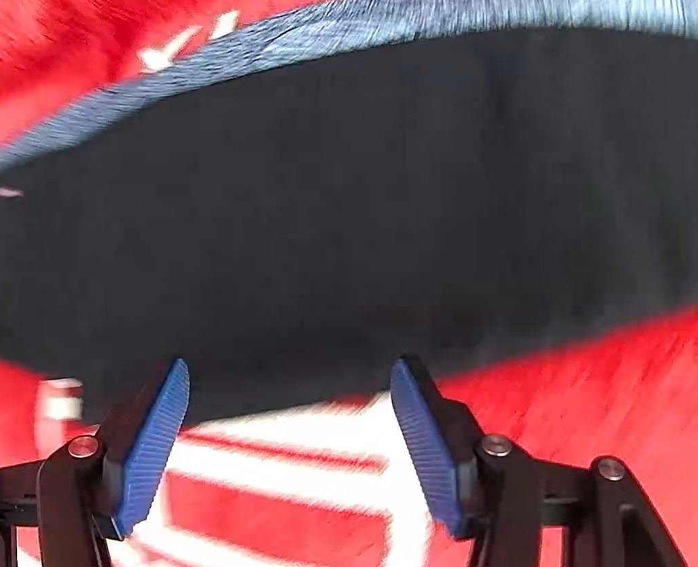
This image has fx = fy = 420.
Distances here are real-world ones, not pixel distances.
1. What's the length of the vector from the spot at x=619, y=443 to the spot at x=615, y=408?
Around 0.014 metres, point to point.
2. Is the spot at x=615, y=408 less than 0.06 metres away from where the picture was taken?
no
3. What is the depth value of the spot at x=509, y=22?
Somewhere near 0.158 metres.
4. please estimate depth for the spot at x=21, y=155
Close to 0.233 metres.
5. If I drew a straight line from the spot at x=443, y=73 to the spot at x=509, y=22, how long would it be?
I'd say 0.048 metres.
